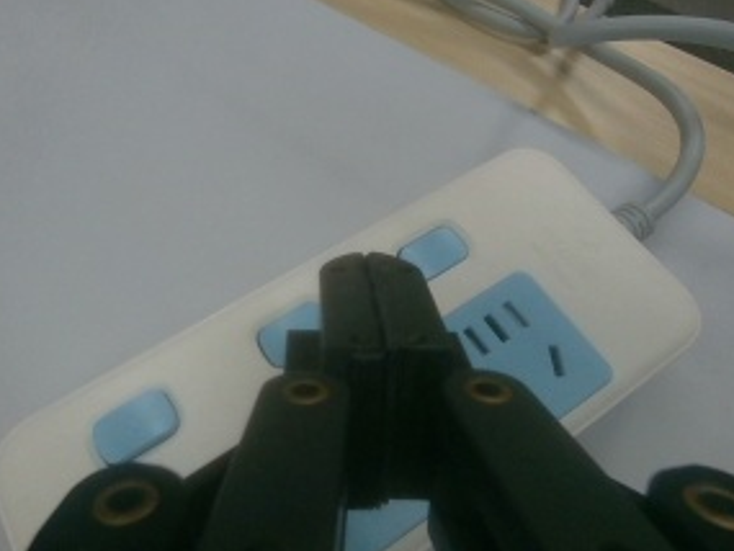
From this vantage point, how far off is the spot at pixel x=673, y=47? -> 27.6 cm
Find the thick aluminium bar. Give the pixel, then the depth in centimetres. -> I can't spot any thick aluminium bar.
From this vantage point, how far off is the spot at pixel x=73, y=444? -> 12.0 cm
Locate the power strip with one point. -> x=544, y=263
